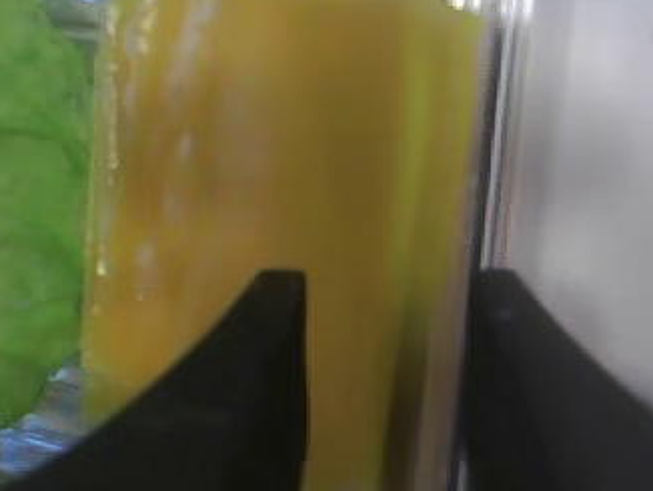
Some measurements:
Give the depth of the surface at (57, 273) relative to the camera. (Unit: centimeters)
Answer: It's about 20.8 centimetres away.
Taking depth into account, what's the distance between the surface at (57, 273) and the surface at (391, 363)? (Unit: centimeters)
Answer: Close to 9.7 centimetres.
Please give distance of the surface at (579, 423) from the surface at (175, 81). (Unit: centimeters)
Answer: approx 11.6 centimetres
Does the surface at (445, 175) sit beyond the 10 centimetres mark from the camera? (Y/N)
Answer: Y.
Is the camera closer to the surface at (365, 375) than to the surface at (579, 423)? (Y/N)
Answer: N.
